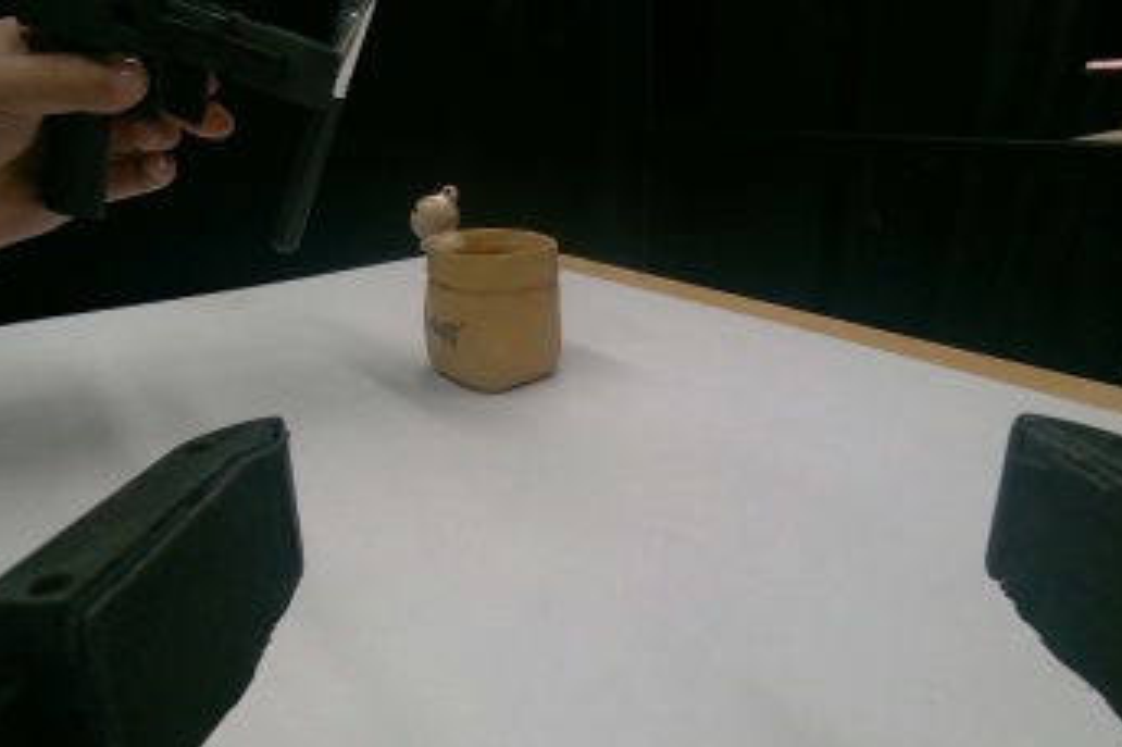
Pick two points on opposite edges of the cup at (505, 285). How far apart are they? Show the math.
Real size ≈ 7.3 cm
Edge pixels: (426, 295), (556, 280)
Apparent size = √((556 − 426)² + (295 − 280)²) = 131 px
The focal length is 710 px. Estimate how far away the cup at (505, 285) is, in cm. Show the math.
Depth = focal length × real size / apparent size = 710 × 7.3 / 131 = 39.6 cm
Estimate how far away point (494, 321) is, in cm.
37.9
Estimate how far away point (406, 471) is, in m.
0.315
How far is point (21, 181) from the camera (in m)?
0.312
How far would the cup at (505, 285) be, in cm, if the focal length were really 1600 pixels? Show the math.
Depth = focal length × real size / apparent size = 1600 × 7.3 / 131 = 89.2 cm
